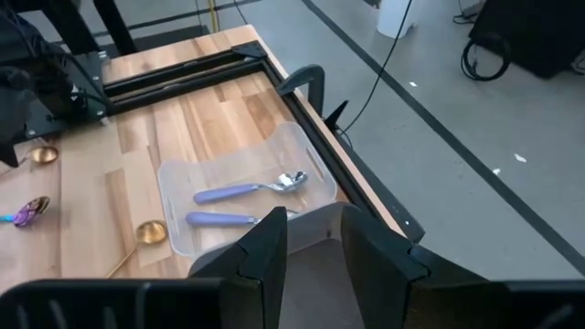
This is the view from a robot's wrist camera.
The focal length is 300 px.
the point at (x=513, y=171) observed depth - 1.47m
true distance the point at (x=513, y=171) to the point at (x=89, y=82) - 1.76m
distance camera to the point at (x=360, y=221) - 0.09m
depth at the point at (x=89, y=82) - 0.54m
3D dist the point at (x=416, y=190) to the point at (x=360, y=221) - 1.43m
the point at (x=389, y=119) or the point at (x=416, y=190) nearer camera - the point at (x=416, y=190)
